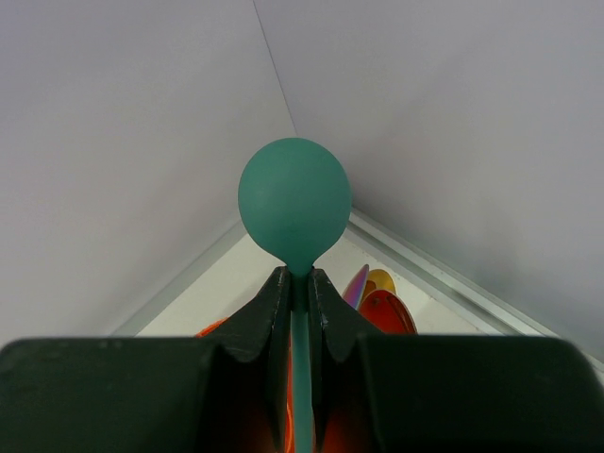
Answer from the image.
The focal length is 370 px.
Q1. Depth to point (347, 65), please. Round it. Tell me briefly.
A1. About 28 centimeters.

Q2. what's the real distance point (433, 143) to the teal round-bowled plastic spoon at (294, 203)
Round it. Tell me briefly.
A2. 18 centimeters

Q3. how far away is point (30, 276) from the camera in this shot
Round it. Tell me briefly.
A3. It's roughly 30 centimeters from the lens.

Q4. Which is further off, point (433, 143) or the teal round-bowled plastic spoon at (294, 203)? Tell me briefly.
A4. My answer is point (433, 143).

